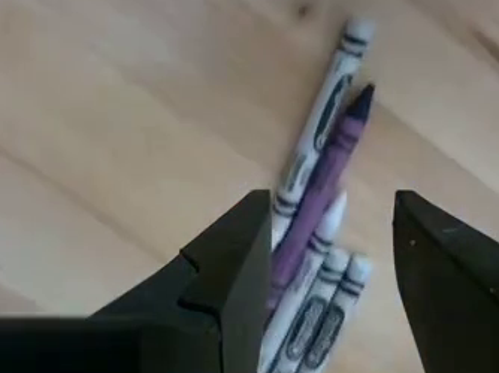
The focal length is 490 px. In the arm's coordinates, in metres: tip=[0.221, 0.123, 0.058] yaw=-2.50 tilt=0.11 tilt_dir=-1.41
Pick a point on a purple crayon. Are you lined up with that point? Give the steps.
Purple crayon: pixel (336, 152)
Spot straight below the gripper: (317, 143)
Error right in the image ≈ 0.006 m
Error up in the image ≈ -0.003 m
Image right, in the arm's axes = (cos(yaw), sin(yaw)) = (cos(-2.50), sin(-2.50)) = (-0.801, -0.598)
Image up, in the arm's axes = (-sin(yaw), cos(yaw)) = (0.598, -0.801)
Move = error right * image right + error up * image up = 0.006 * (-0.801, -0.598) + (-0.003) * (0.598, -0.801) = (-0.007, -0.001) m
Target = tip + move = (0.221, 0.123) + (-0.007, -0.001) = (0.214, 0.122) m
Distance to move = sqrt((-0.007)^2 + (-0.001)^2) = 0.007 m
Lined up (within 0.02 m)? 0.007 < 0.02, so yes
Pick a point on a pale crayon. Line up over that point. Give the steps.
Pale crayon: pixel (360, 27)
Spot straight below the gripper: (317, 143)
Error right in the image ≈ 0.014 m
Error up in the image ≈ 0.039 m
Image right, in the arm's axes = (cos(yaw), sin(yaw)) = (cos(-2.50), sin(-2.50)) = (-0.801, -0.598)
Image up, in the arm's axes = (-sin(yaw), cos(yaw)) = (0.598, -0.801)
Move = error right * image right + error up * image up = 0.014 * (-0.801, -0.598) + 0.039 * (0.598, -0.801) = (0.012, -0.040) m
Target = tip + move = (0.221, 0.123) + (0.012, -0.040) = (0.233, 0.083) m
Distance to move = sqrt(0.012^2 + (-0.040)^2) = 0.042 m
Lined up before moving (within 0.02 m)? 0.042 >= 0.02, so no
